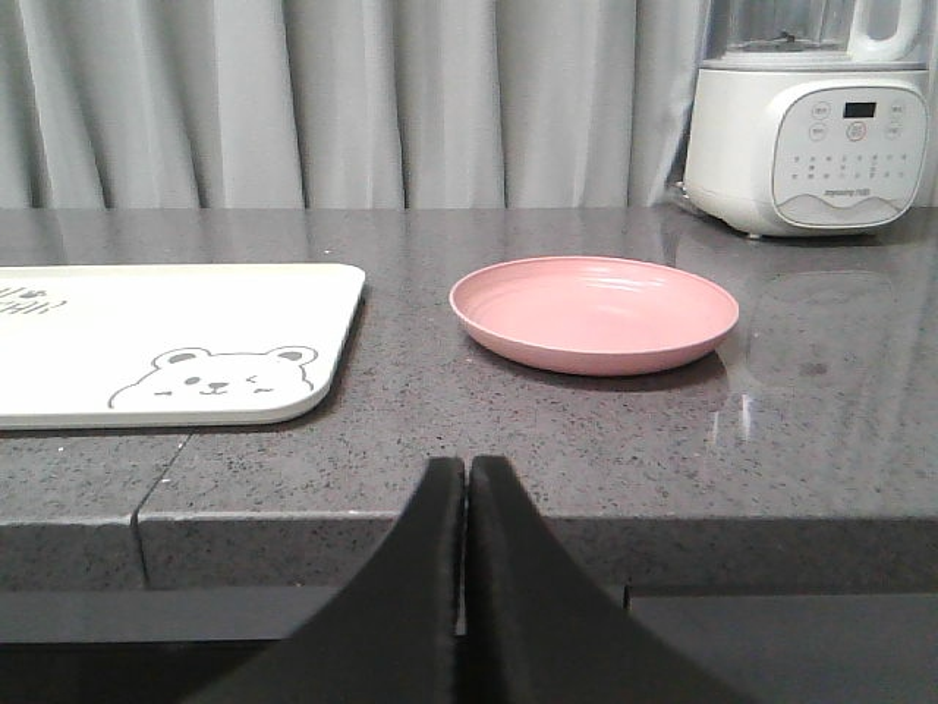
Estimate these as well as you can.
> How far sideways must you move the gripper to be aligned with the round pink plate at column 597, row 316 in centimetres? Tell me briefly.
Roughly 9.8 cm to the right.
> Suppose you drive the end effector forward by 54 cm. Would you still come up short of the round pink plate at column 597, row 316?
no
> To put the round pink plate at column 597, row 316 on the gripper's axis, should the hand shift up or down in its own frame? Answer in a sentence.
Move down.
